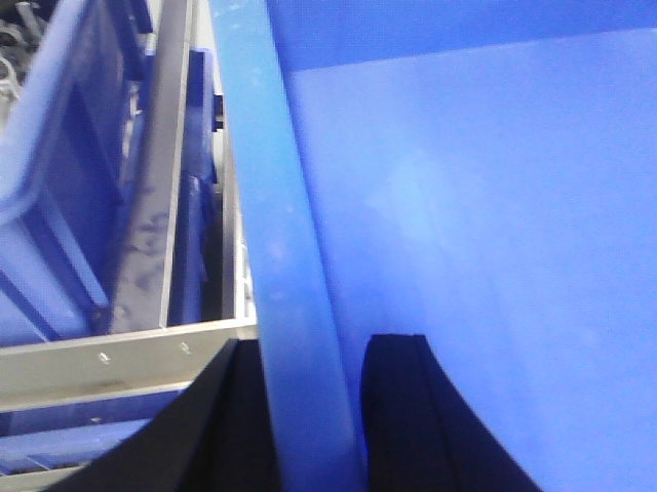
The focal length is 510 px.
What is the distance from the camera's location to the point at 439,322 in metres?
0.261

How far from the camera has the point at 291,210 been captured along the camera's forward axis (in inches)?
4.62

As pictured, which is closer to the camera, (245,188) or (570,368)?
(245,188)

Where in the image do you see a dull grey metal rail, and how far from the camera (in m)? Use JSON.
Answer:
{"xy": [145, 235], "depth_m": 0.402}

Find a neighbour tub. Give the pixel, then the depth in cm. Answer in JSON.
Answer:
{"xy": [52, 204], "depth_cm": 29.0}

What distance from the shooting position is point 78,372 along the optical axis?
1.175 feet

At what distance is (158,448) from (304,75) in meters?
0.277

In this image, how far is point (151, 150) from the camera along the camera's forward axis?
460 millimetres

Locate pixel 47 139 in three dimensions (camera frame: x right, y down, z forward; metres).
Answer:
(-0.141, -0.044, 0.268)

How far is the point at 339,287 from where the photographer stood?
0.264 m

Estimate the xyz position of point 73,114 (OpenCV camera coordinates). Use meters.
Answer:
(-0.161, -0.072, 0.338)

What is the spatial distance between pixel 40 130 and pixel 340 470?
245mm

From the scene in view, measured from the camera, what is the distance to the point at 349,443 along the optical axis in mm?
93

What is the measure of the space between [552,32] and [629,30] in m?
0.055

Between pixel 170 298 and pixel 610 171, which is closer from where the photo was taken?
pixel 610 171

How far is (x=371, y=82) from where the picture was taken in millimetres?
315

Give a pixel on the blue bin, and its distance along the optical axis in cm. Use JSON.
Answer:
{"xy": [482, 204], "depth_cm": 29.2}

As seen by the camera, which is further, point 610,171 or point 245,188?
point 610,171

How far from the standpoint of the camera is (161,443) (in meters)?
0.074

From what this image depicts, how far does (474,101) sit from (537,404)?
18.1cm
